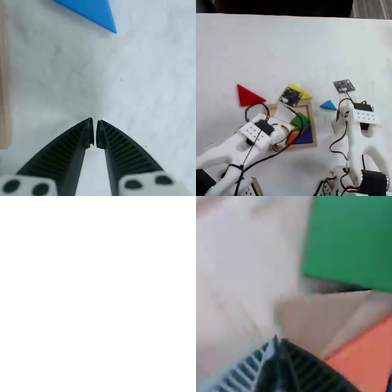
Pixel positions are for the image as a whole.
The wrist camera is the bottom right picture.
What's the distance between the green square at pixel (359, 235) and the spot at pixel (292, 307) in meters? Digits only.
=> 0.035
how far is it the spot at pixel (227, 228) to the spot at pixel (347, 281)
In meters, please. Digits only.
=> 0.049
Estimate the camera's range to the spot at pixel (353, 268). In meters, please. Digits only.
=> 0.119
